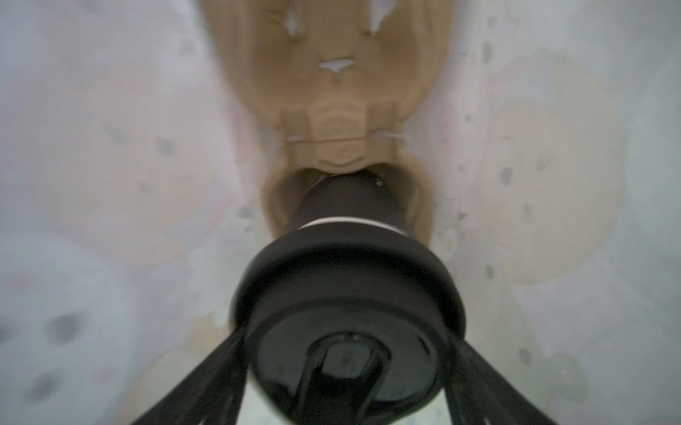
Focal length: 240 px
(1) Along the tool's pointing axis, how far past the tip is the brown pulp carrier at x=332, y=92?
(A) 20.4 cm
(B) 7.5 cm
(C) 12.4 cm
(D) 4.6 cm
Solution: (B)
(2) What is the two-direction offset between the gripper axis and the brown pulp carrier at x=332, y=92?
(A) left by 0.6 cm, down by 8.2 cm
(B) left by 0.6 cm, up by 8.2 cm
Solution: (B)
